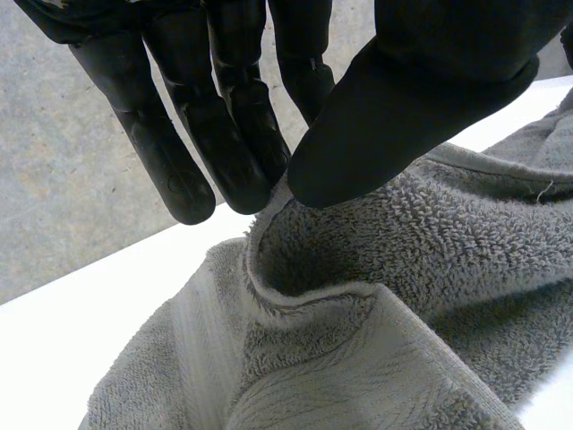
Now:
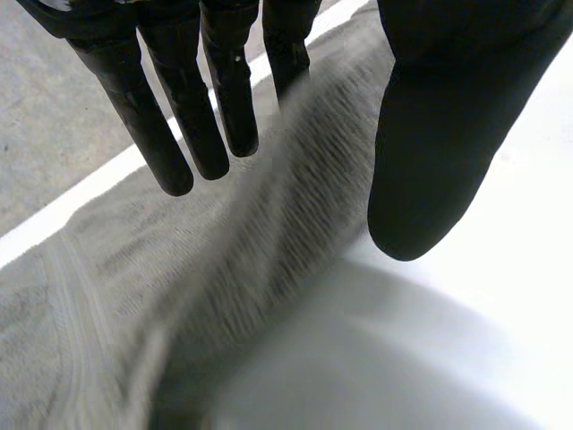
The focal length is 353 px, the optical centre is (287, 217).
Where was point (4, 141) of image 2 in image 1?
[114, 184]
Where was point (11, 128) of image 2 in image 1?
[123, 174]
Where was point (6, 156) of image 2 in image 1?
[112, 196]
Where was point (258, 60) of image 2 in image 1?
hidden
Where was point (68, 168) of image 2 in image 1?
[157, 216]
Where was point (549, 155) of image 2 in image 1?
out of view
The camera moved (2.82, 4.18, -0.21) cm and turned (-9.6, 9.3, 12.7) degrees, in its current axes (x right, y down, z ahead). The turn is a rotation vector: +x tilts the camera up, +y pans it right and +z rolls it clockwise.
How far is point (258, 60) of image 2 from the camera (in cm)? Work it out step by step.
Same point in image 1: hidden, so can't triangulate
Estimated depth ~ 71.9 cm
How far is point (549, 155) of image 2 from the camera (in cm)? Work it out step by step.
Same point in image 1: out of view, so can't triangulate
Estimated depth ~ 29.0 cm
